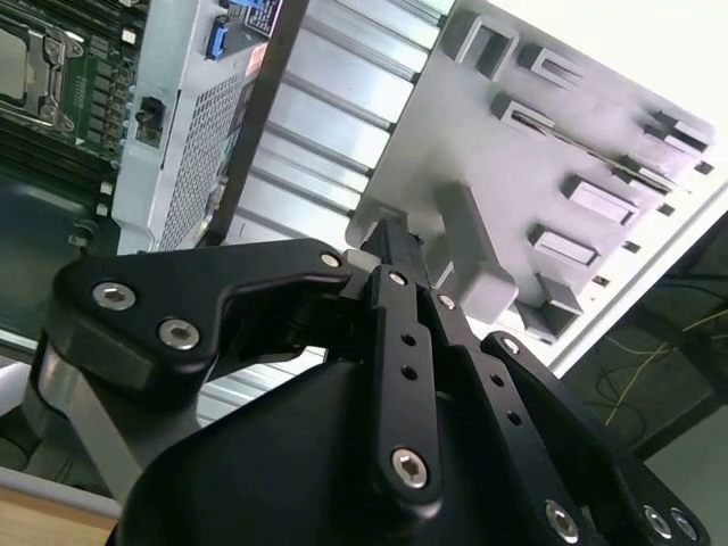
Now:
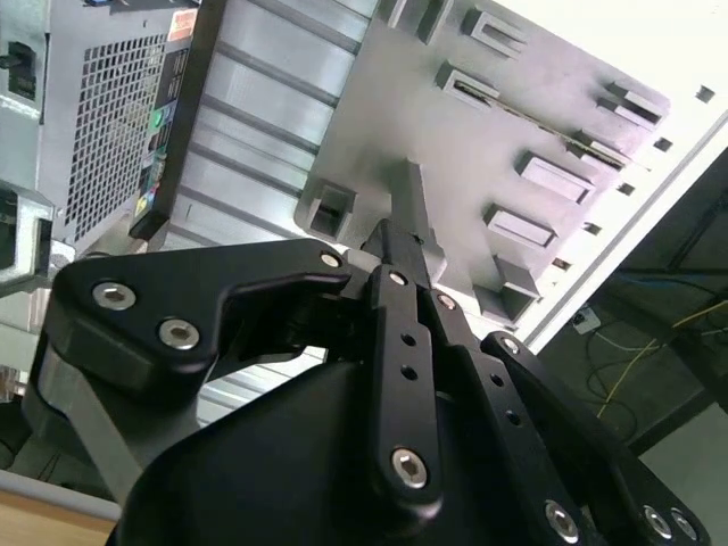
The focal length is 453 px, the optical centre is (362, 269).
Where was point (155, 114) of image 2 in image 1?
[225, 142]
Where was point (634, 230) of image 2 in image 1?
[672, 249]
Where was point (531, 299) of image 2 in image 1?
[575, 316]
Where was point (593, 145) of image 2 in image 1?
[641, 171]
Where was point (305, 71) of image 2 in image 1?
[366, 99]
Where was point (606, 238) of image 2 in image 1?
[645, 256]
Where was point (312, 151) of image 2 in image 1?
[366, 174]
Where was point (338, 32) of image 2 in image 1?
[399, 63]
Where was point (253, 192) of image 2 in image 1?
[305, 212]
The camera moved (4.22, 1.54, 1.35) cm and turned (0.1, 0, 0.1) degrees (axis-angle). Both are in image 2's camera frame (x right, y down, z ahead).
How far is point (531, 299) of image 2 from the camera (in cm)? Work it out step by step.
Same point in image 1: (575, 316)
Lens distortion: small
Without the rotation = (575, 316) rotated by (-0.1, 0, -0.1) degrees = (575, 316)
Shift in x = 575 - 531 = 44 px
Pixels from centre = 575 - 362 = 213 px
Depth = (focal length * move right - pixels from centre * move ahead) / shift = (453 * 4.22 - 213 * 1.35) / 44 = (1911.66 - 287.55) / 44 = 1624.11 / 44 = 36.9 cm
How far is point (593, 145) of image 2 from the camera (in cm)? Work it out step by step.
Same point in image 1: (641, 171)
Lens distortion: small
Without the rotation = (641, 171) rotated by (-0.1, 0, -0.1) degrees = (641, 171)
Shift in x = 641 - 593 = 48 px
Pixels from centre = 641 - 362 = 279 px
Depth = (focal length * move right - pixels from centre * move ahead) / shift = (453 * 4.22 - 279 * 1.35) / 48 = (1911.66 - 376.65) / 48 = 1535.01 / 48 = 32.0 cm
